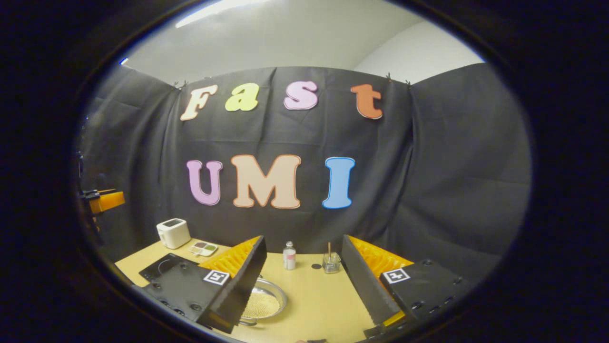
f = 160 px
1. What's the depth to the point at (x=351, y=179), in cm? Tell me briefly.
From where the picture was taken, the point at (x=351, y=179) is about 82.3 cm away.
2. What's the depth to the point at (x=175, y=199), in cm? Tell me briefly.
From where the picture was taken, the point at (x=175, y=199) is about 77.1 cm away.
3. What's the depth to the point at (x=268, y=107), in cm? Tell me briefly.
From where the picture was taken, the point at (x=268, y=107) is about 81.4 cm away.
4. What's the depth to the point at (x=228, y=163), in cm? Tell me briefly.
From where the picture was taken, the point at (x=228, y=163) is about 79.3 cm away.
5. What's the depth to the point at (x=377, y=192), in cm? Tell me briefly.
From where the picture was taken, the point at (x=377, y=192) is about 79.0 cm away.
6. What's the depth to the point at (x=214, y=206), in cm? Tell me briefly.
From where the picture was taken, the point at (x=214, y=206) is about 78.5 cm away.
7. Tell me the distance from the viewpoint to the point at (x=231, y=200). In cm, please. Tell me briefly.
The point at (x=231, y=200) sits 79.2 cm from the camera.
8. What's the distance between the point at (x=228, y=163) and the point at (x=351, y=179), in cm? Tell me briefly.
Straight-line distance, the point at (x=228, y=163) to the point at (x=351, y=179): 70.7 cm.
